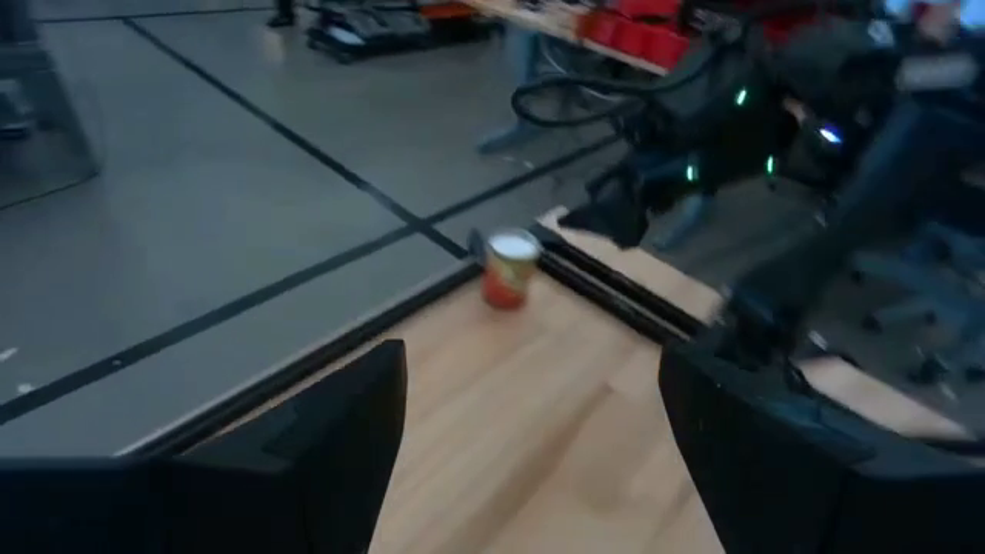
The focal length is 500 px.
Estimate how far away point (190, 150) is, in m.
2.774
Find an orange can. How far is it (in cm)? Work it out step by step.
Position in the image: (511, 245)
Endpoints: (507, 307), (515, 229)
Size in the image = √((515 − 507)² + (307 − 229)²) = 78 px
Physical size ≈ 11.2 cm
Depth = focal length × physical size / size in the image = 500 × 11.2 / 78 = 71.8 cm
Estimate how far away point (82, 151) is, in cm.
252.5
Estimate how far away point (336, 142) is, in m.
3.085
